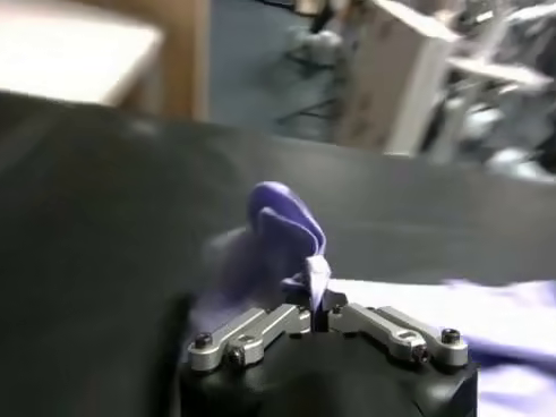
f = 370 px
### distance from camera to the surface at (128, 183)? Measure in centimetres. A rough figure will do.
45 centimetres

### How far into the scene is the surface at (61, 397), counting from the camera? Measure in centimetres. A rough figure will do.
26 centimetres

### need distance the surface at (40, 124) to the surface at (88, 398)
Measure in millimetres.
397 millimetres

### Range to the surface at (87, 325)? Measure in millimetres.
298 millimetres

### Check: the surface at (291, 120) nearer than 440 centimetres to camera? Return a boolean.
true

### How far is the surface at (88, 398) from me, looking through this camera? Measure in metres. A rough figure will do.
0.26 metres

